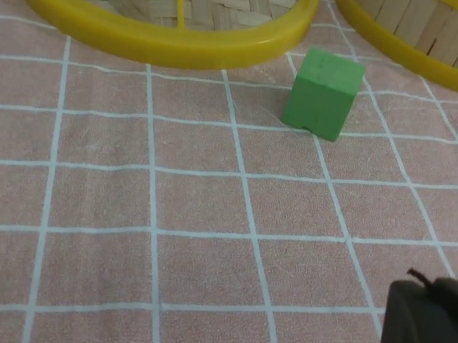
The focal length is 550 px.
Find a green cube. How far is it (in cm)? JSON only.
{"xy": [329, 78], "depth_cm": 30.8}
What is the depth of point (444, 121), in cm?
35.7
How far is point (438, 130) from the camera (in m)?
0.35
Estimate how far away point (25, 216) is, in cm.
24.4
